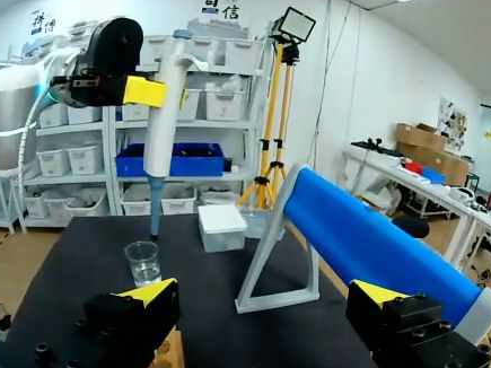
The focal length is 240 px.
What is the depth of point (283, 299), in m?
0.42
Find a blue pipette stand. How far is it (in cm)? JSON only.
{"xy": [374, 246], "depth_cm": 18.1}
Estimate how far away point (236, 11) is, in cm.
178.2
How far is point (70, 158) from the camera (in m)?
1.42
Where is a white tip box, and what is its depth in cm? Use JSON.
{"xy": [224, 227], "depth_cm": 55.4}
